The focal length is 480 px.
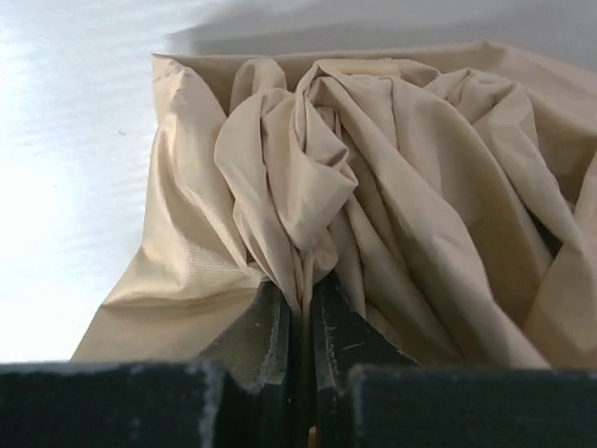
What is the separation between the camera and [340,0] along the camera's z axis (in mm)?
155

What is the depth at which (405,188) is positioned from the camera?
0.456 feet

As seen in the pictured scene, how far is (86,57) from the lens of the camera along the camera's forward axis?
172 millimetres

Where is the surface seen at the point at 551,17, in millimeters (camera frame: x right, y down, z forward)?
(81, -66, 150)

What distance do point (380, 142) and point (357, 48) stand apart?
4.1 cm

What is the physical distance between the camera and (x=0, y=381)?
3.9 cm

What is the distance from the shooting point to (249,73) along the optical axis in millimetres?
159

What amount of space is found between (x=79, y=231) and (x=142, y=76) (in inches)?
3.00

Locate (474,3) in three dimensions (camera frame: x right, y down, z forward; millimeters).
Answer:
(56, -71, 151)

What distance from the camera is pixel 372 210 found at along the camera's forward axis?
144 millimetres

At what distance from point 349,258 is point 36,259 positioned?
155 millimetres

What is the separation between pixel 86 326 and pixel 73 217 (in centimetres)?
6.0

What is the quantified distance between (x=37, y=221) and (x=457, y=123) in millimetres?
175

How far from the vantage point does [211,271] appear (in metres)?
0.154

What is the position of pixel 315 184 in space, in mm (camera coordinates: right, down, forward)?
(4, -10, 127)

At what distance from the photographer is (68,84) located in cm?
17.7

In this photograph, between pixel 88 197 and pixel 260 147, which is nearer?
pixel 260 147

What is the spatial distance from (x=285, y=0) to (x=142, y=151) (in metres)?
0.079

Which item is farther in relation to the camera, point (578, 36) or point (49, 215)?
point (49, 215)

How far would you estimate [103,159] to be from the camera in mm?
190
